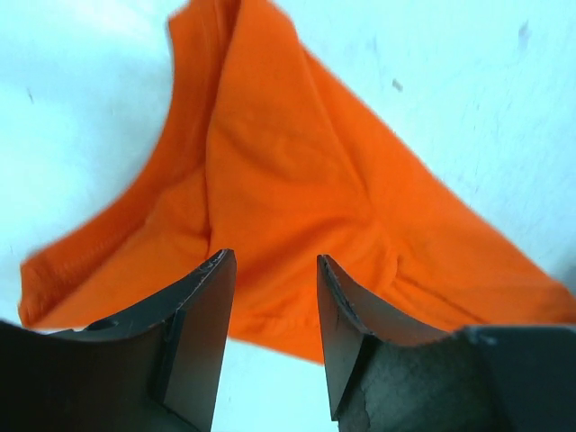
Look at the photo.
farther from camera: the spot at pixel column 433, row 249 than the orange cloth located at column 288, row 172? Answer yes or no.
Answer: Yes.
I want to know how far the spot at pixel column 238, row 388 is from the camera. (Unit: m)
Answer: Approximately 0.319 m.
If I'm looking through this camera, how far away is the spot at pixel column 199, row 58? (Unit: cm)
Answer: 20.3 cm, roughly.
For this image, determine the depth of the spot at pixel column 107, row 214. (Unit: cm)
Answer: Around 21.6 cm.
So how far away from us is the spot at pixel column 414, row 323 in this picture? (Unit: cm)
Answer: 7.7 cm, roughly.
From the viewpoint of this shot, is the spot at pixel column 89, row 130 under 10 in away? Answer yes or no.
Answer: Yes.
